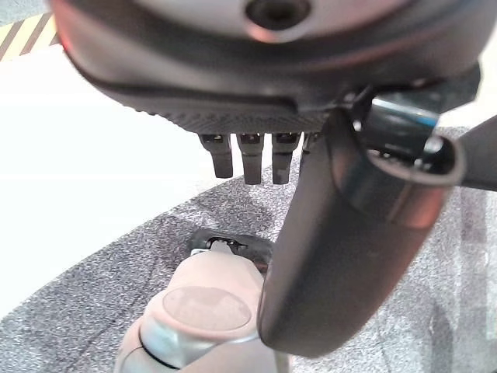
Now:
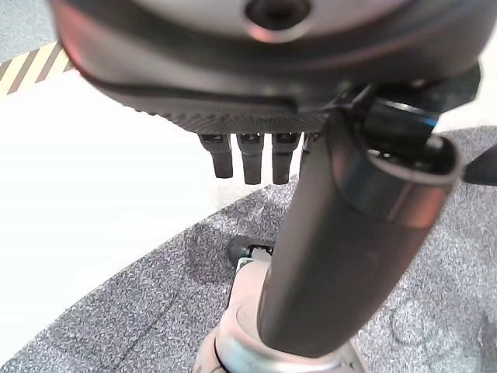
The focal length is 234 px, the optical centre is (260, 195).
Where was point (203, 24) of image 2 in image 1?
on the gripper
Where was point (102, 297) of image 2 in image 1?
[58, 289]
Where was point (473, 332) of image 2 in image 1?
[425, 321]
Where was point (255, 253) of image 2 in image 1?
[214, 245]
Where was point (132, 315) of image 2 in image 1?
[89, 308]
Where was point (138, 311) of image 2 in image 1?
[96, 303]
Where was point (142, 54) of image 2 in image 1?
on the gripper
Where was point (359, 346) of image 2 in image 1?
hidden
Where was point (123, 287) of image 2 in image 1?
[79, 279]
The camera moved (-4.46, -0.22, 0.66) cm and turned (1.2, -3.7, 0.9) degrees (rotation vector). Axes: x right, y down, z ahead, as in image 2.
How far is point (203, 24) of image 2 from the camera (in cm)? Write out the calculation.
Same point in image 1: it moves with the camera, so can't triangulate
Depth ≈ 4.5 cm
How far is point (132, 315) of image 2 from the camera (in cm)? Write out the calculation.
Same point in image 1: (89, 308)
Lens distortion: small
Without the rotation = (89, 308) rotated by (-1.2, 3.7, -0.9) degrees = (111, 312)
Disparity in x = 111 − 132 = -21 px
Pixels from centre = 111 − 260 = -149 px
Depth = (focal length × move right − pixels from centre × move ahead) ÷ disparity = (234 × (-4.46) − (-149) × 0.66) ÷ (-21) = (-1043.64 − (-98.34)) ÷ (-21) = -945.3 ÷ (-21) = 45.0 cm
